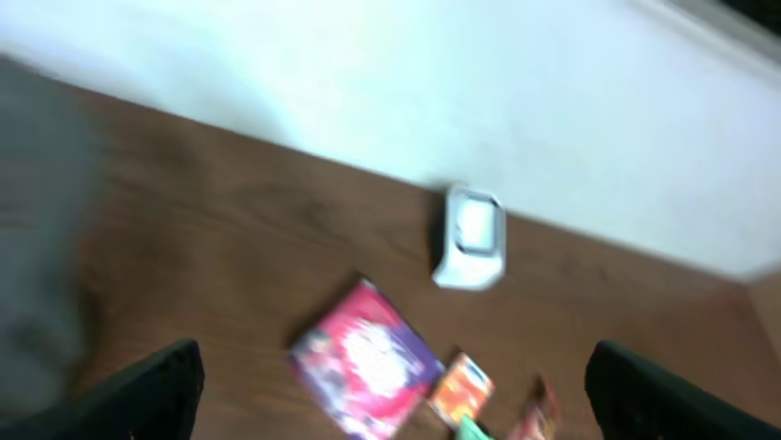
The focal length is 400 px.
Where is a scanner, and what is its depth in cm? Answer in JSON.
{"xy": [471, 238], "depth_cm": 53.9}
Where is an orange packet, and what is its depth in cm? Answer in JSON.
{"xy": [460, 390], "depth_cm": 47.2}
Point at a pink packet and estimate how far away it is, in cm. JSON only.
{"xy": [364, 375], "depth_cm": 40.2}
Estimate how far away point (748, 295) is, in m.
0.884
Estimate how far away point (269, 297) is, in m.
0.464
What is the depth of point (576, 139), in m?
0.553
